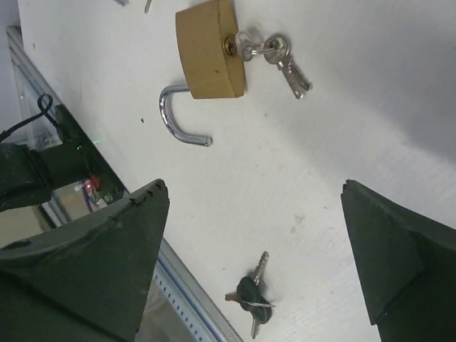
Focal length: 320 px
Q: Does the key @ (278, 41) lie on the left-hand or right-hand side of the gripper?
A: That's right.
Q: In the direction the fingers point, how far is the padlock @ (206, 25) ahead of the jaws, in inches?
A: Approximately 4.8 in.
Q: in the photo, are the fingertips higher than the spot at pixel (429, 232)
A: Yes.
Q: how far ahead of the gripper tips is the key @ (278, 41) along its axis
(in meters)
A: 0.097 m more.
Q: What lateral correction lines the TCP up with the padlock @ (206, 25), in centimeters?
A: Around 3.5 cm to the left.
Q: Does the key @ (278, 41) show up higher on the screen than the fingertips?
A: Yes.
